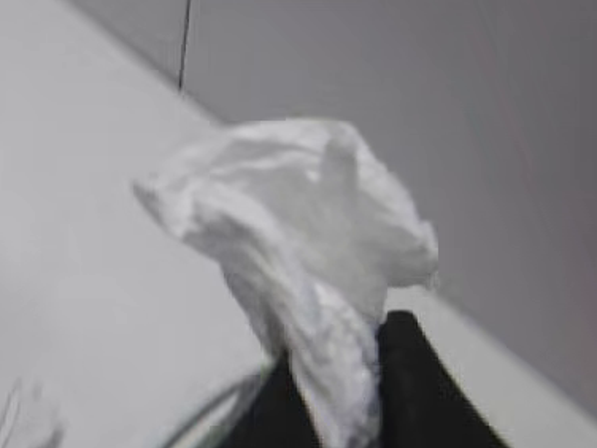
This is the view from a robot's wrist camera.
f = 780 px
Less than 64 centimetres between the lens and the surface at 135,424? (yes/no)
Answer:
Yes
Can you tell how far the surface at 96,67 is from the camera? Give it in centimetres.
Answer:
50.9
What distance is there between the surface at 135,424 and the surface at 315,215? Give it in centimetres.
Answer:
26.9
